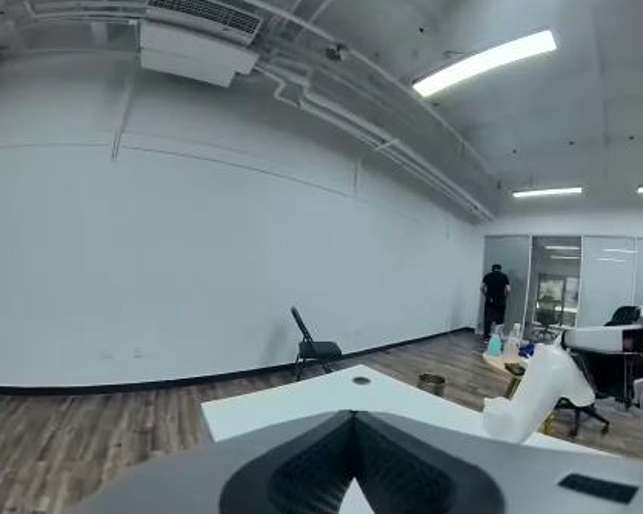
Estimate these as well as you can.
Pixel <157, 376> and pixel <536, 145>: which of them is farther from the lens? Measured from the camera, the farther of pixel <157, 376> and pixel <536, 145> is pixel <536, 145>.
Please determine how far apart pixel <536, 145> and pixel <303, 283> are. distance from pixel <536, 145> to pixel <303, 283> is roughly 4.68 metres
Estimate how far from the lens pixel <496, 200> is. In camera coordinates, pixel <496, 200> has a depth of 4.85 metres.
Tell me how far into the scene pixel <220, 307> sits, measured from the camera. Measured from the camera, pixel <220, 307> is 2.23 metres away.
Estimate the real-world distance between pixel <496, 200> and pixel <163, 176>. Pixel <496, 200> and pixel <163, 176> are 6.42 metres apart.
